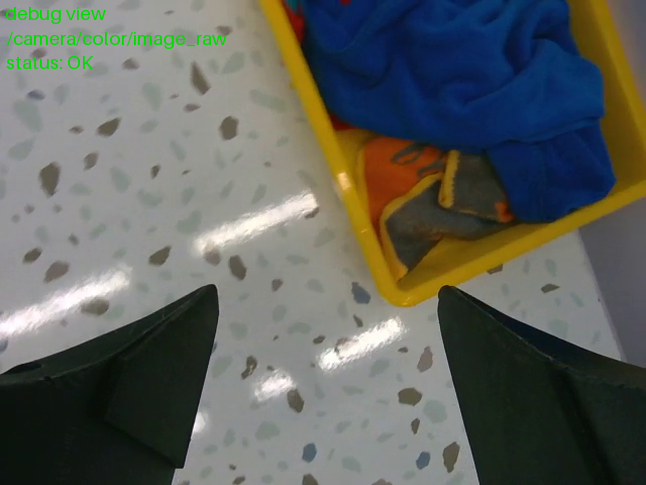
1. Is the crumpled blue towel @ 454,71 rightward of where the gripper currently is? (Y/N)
Y
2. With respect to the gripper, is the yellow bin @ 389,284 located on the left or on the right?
Right
